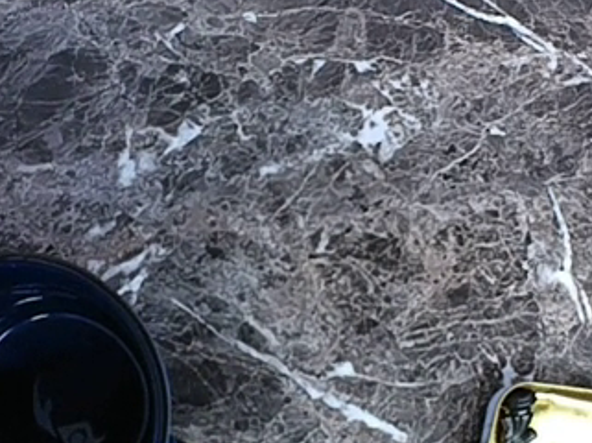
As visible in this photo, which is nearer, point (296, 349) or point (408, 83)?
point (296, 349)

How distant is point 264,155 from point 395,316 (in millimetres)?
92

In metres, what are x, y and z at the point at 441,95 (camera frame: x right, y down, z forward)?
(0.074, -0.063, 0.309)

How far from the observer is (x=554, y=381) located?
281 millimetres

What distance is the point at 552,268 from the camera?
0.30 m

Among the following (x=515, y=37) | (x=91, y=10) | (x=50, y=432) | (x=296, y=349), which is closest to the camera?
(x=50, y=432)

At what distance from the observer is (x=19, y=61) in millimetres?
275

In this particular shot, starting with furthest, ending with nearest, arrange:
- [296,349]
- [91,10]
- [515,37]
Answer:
[515,37], [91,10], [296,349]

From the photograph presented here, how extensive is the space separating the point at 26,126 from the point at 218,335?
0.13m

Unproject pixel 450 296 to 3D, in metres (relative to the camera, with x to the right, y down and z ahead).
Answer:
(0.071, 0.034, 0.283)

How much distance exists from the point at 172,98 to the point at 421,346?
15.9 cm

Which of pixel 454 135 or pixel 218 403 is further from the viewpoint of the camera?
pixel 454 135

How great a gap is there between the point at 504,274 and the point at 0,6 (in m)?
0.28

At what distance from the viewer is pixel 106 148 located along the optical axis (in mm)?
272

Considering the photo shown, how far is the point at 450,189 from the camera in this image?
0.974 ft

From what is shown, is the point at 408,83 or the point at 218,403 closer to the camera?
the point at 218,403

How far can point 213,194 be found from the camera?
27.6 centimetres

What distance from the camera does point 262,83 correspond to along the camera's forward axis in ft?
0.96

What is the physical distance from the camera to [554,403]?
10.89 inches

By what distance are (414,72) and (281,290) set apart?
0.13 metres

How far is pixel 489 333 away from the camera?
0.922 ft

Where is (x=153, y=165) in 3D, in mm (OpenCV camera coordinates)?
(-63, -25, 274)

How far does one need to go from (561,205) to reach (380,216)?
100 mm
